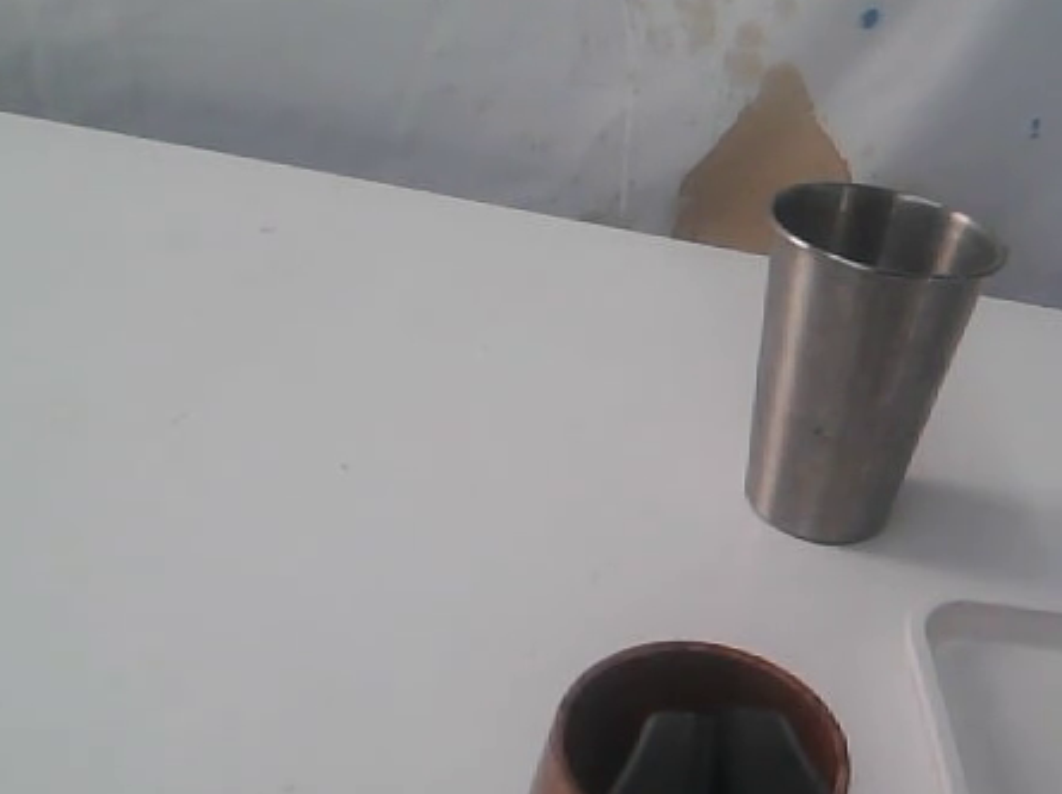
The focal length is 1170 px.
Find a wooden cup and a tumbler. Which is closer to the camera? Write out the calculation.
Wooden cup: pixel (604, 697), depth: about 28.0 cm
Tumbler: pixel (862, 363), depth: about 41.8 cm
Depths: 28.0 < 41.8
Answer: wooden cup
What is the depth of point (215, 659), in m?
0.368
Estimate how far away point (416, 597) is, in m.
0.407
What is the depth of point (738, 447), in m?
0.533
